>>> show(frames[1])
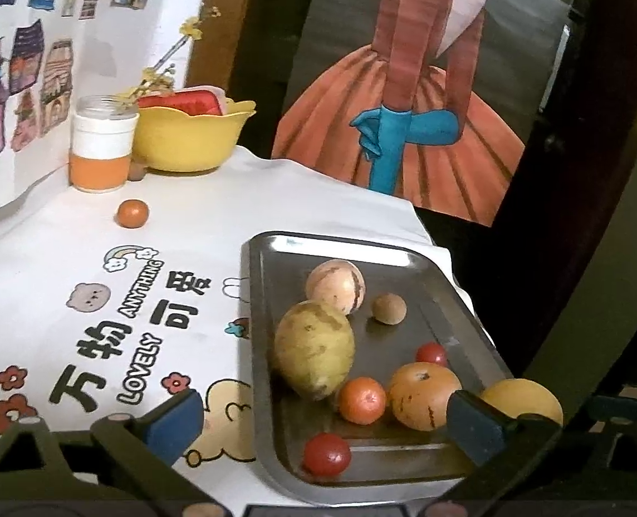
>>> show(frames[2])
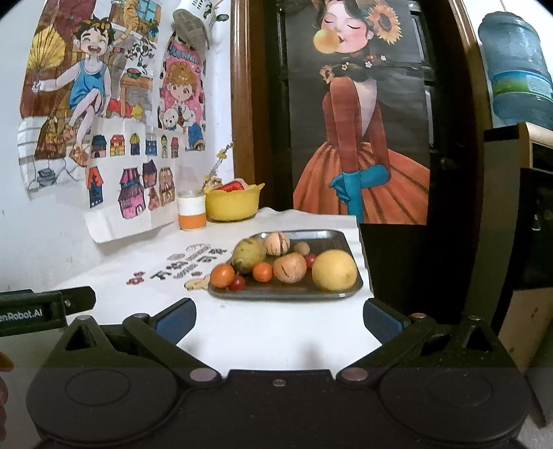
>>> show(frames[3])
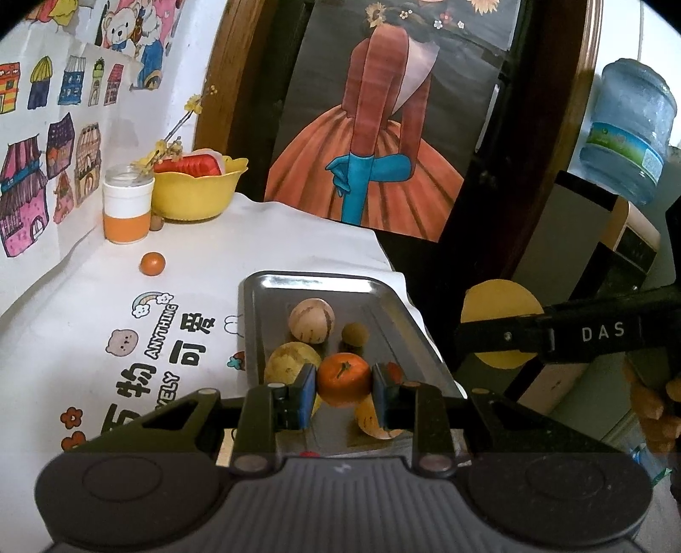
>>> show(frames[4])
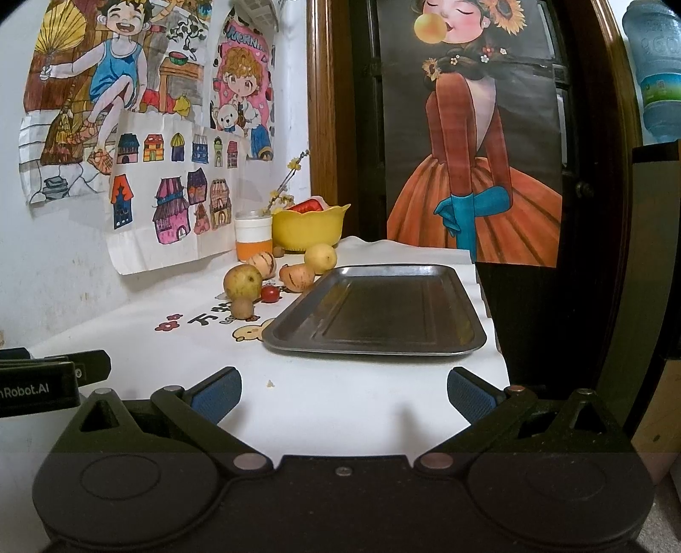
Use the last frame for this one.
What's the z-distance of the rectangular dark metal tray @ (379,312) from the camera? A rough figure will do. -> 0.37m.
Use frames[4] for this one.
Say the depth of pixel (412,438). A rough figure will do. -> 0.17m.
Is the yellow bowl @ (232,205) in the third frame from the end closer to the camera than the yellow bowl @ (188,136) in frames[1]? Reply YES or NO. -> NO.
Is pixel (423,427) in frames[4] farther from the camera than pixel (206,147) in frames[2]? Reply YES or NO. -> NO.
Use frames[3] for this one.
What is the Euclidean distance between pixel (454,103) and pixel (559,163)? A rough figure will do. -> 0.36m.
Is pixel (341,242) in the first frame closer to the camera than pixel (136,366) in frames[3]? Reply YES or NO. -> NO.
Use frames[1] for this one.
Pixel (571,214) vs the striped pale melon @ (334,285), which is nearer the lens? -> The striped pale melon @ (334,285).
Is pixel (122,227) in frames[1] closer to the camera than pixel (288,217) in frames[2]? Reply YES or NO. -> YES.
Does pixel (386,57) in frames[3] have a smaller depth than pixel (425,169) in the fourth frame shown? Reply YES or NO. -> YES.
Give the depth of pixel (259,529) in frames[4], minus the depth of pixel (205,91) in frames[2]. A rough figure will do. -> -0.73m.
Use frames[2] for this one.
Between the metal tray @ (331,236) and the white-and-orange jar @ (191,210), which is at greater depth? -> The white-and-orange jar.
